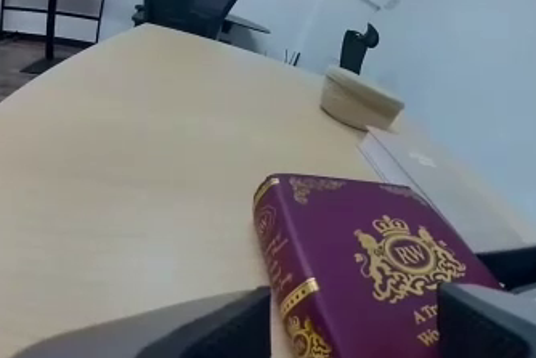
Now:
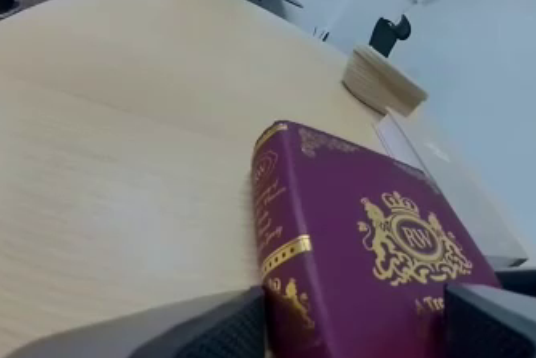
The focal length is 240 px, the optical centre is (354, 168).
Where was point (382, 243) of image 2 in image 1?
[378, 267]
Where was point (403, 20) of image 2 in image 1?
[370, 28]
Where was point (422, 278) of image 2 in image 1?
[418, 290]
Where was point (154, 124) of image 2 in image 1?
[158, 191]
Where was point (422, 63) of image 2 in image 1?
[395, 64]
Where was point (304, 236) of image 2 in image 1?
[310, 279]
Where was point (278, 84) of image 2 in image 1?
[261, 124]
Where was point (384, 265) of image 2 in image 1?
[382, 287]
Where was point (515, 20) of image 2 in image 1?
[477, 8]
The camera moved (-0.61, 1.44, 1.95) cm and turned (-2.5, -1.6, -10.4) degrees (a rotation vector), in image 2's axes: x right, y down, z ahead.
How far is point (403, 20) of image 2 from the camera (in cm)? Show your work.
Same point in image 1: (370, 28)
Lens distortion: too large to triangulate
Estimated depth ≈ 178.3 cm
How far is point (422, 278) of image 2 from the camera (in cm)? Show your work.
Same point in image 1: (418, 290)
Lens distortion: too large to triangulate
Estimated depth ≈ 10.1 cm
